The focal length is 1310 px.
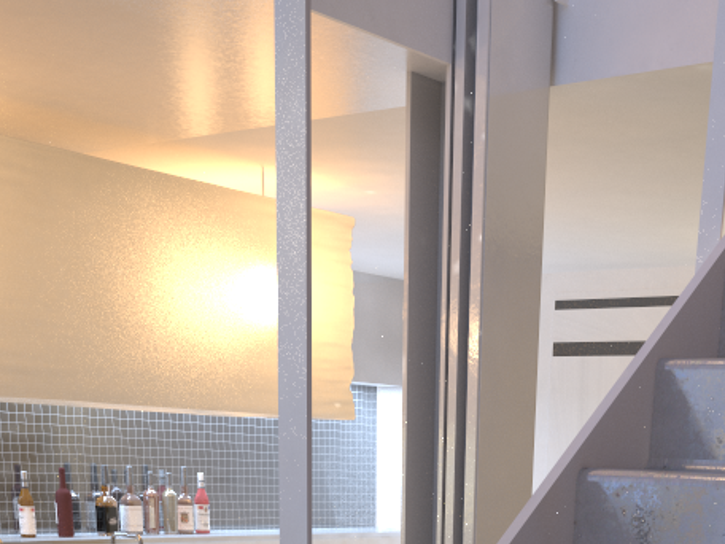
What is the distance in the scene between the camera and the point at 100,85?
2549 millimetres

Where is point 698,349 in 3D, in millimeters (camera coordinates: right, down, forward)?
(286, 53, 1202)

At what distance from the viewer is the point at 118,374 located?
9.05 ft

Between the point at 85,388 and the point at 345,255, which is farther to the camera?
the point at 345,255

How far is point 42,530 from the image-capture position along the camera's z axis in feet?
12.8

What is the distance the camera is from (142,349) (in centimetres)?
281

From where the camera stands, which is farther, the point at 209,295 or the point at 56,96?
the point at 209,295

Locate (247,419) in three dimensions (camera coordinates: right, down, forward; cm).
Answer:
(-38, 43, 450)

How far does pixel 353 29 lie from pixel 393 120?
0.51 m

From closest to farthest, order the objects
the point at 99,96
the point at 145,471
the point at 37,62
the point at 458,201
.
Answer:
the point at 458,201
the point at 37,62
the point at 99,96
the point at 145,471

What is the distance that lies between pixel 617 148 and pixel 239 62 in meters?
0.75

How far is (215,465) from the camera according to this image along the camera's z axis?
14.4 ft

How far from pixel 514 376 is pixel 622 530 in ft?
4.07

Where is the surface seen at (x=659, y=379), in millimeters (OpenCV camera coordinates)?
(238, 73, 1132)

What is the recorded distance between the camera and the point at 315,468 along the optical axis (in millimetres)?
4700

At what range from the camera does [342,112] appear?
2612 millimetres

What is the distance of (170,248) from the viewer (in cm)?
288

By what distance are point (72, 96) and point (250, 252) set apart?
0.51 m

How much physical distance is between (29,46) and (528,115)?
741 millimetres

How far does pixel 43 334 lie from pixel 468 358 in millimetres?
870

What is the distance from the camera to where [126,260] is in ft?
9.20

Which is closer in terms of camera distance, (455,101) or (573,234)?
(455,101)

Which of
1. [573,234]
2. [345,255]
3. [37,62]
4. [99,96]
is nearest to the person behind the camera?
[37,62]
